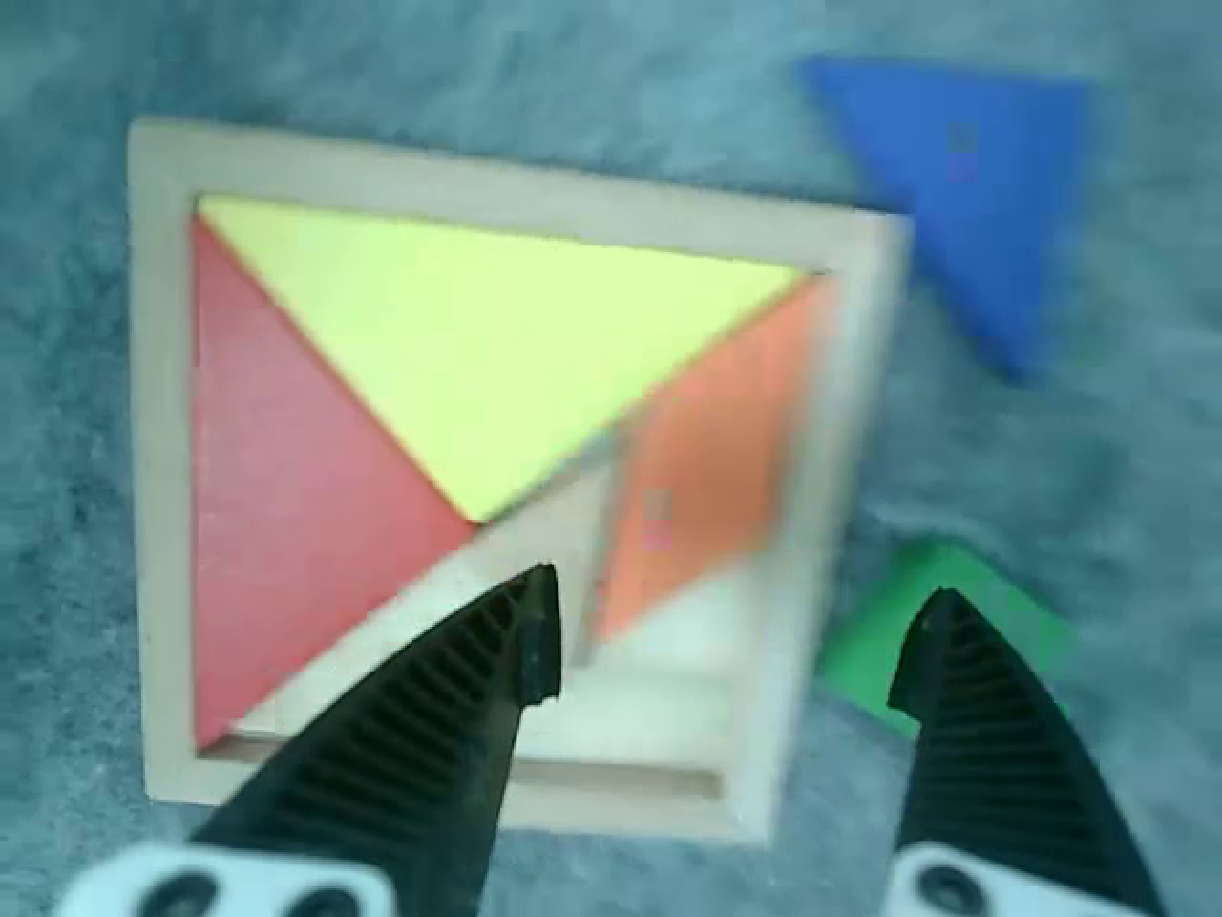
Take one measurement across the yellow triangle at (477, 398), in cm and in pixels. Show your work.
Physical size ≈ 5.2 cm
Endpoints: (463, 513), (499, 234)
Apparent size = sqrt((499 - 463)^2 + (513 - 234)^2) = 281 px
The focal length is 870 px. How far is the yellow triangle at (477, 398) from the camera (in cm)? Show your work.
Depth = focal length * physical size / apparent size = 870 * 5.2 / 281 = 16.1 cm
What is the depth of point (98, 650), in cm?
17.6
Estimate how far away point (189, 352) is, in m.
0.158
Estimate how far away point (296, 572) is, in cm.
16.6
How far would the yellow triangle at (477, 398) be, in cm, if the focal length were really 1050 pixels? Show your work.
Depth = focal length * physical size / apparent size = 1050 * 5.2 / 281 = 19.4 cm
